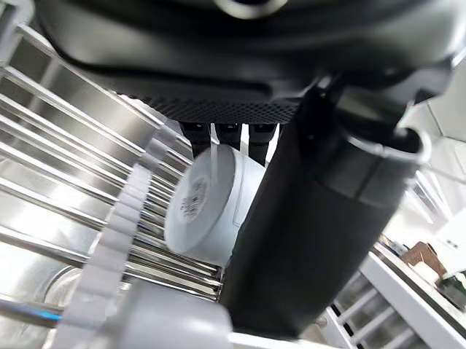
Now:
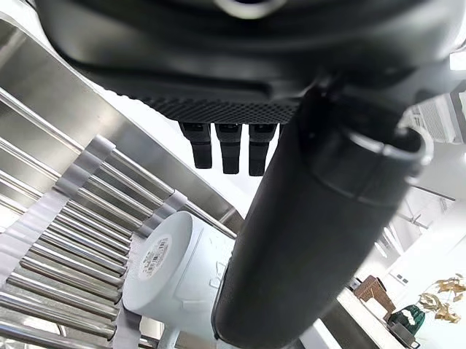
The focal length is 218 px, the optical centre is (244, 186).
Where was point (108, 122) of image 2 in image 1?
hidden
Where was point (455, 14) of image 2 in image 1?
on the gripper
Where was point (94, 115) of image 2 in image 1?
hidden
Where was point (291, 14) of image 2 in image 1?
on the gripper
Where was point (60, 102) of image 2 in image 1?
hidden
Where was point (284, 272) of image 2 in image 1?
on the gripper
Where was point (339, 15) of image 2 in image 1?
on the gripper
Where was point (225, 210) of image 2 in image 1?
hidden
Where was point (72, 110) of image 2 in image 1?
hidden
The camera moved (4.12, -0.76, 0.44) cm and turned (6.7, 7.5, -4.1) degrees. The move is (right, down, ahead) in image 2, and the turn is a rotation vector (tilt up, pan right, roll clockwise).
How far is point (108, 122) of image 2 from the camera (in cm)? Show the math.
In image 1: hidden, so can't triangulate
Depth: about 28.5 cm
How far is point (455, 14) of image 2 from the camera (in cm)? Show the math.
In image 1: it moves with the camera, so can't triangulate
Depth: about 3.7 cm
